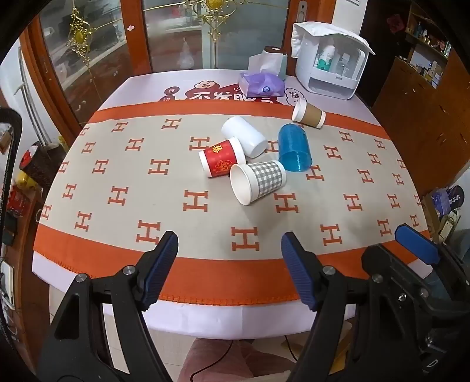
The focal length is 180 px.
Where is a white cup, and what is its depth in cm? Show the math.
Location: (244, 136)
Opposite edges: (227, 120), (262, 153)
Size in pixels = √((262 - 227)² + (153 - 120)²) = 48 px
Actual size ≈ 10.8 cm
Distance = focal length × actual size / size in pixels = 180 × 10.8 / 48 = 40.5 cm
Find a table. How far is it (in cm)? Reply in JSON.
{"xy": [140, 182], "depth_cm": 35.9}
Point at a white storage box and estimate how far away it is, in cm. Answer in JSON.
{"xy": [329, 58], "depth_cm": 48.7}
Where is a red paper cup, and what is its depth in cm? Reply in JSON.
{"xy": [221, 157], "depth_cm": 33.2}
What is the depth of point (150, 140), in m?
0.42
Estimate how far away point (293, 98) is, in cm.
57.8
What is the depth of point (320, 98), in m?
0.61
